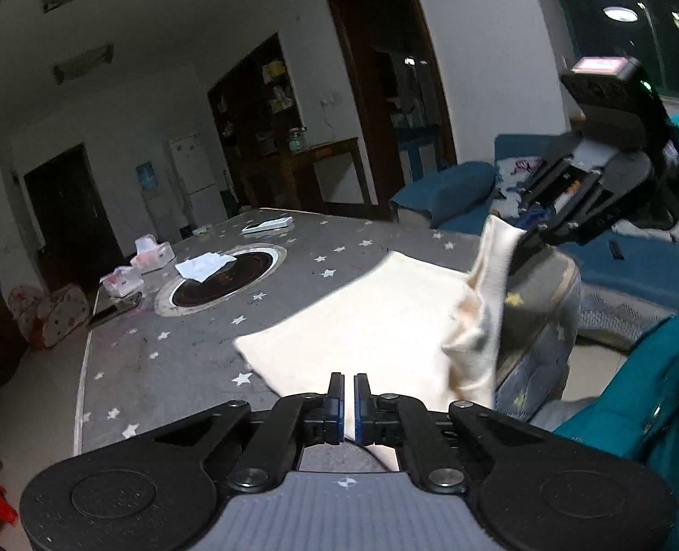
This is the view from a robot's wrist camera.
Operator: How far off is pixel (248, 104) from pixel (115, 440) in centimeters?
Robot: 443
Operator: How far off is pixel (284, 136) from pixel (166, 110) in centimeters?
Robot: 224
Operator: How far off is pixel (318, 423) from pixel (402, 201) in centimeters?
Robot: 150
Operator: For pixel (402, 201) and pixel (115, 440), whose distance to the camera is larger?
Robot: pixel (402, 201)
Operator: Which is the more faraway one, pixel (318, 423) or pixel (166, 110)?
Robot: pixel (166, 110)
